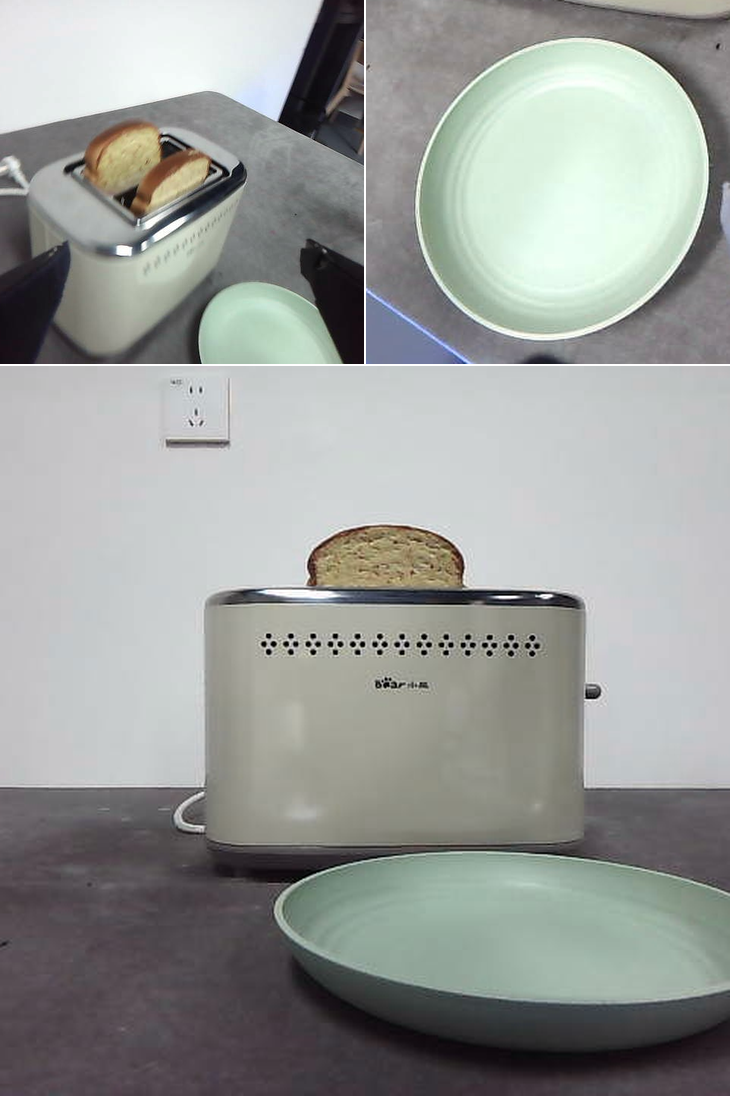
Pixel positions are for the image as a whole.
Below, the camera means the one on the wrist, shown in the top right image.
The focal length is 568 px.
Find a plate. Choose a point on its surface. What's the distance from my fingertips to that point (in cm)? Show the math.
Where the fingertips would meet: pixel (533, 210), depth ≈ 13.4 cm
Plate: pixel (562, 185), depth ≈ 38.6 cm
Forward = object depth - fingertip depth = 38.6 - 13.4 = 25.2 cm
Right of the fingertips ≈ 1.9 cm
Down from the fingertips ≈ 3.2 cm
Total distance = √(forward² + right² + down²) = √(25.2² + 1.9² + 3.2²) = 25.5 cm
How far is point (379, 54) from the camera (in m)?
0.517
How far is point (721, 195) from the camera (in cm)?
34.6
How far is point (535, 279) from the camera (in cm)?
36.5
